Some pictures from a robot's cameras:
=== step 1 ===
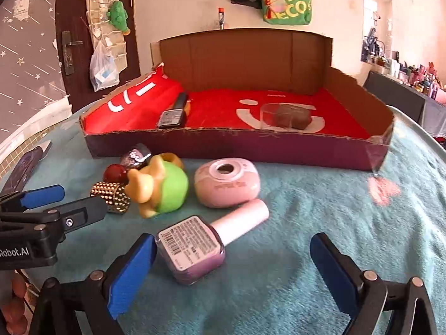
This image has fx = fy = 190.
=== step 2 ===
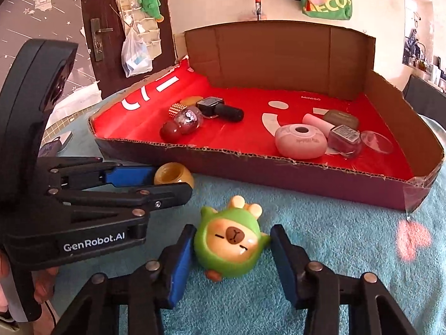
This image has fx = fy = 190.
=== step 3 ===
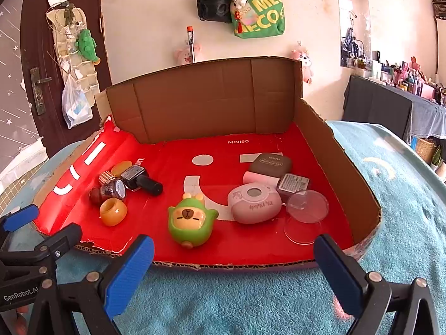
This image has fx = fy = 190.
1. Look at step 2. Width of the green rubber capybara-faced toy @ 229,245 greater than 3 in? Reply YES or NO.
NO.
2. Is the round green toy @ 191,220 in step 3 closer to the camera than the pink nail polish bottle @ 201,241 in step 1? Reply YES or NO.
NO.
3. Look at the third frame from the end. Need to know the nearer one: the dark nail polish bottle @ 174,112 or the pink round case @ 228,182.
The pink round case.
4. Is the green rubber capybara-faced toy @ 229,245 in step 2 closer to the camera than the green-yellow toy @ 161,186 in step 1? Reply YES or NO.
YES.
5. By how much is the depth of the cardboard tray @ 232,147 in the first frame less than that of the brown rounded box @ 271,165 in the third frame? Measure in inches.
2.2 in.
